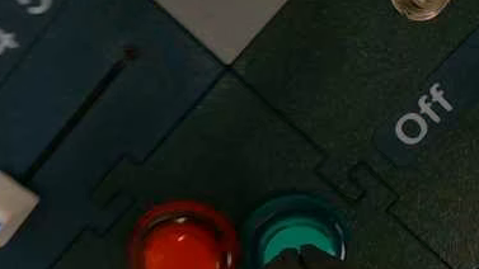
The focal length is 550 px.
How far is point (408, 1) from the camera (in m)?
0.145
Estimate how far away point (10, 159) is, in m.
0.154
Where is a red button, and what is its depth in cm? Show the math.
Pixel: (184, 246)
Endpoints: (130, 251), (236, 251)
Span in the image = 236 - 130 = 106 px
Physical span ≈ 3.1 cm
Depth = focal length × physical span / span in the image = 550 × 3.1 / 106 = 16.1 cm
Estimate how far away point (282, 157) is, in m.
0.158
